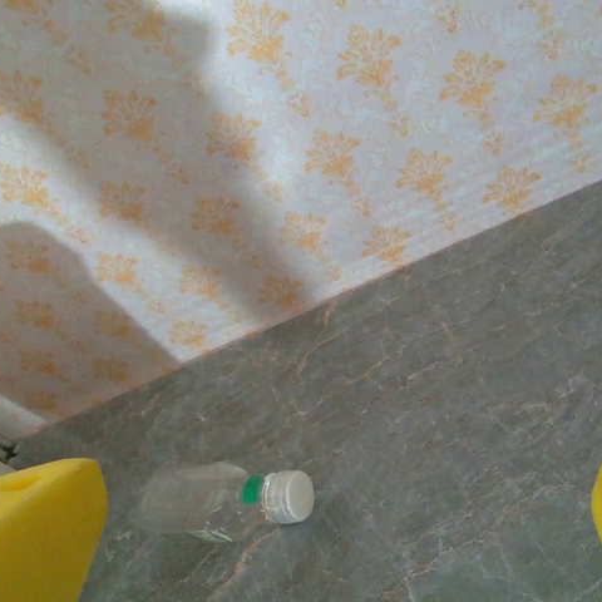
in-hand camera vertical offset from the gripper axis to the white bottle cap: Down 24.1 cm
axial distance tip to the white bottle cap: 20.7 cm
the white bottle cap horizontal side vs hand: Left
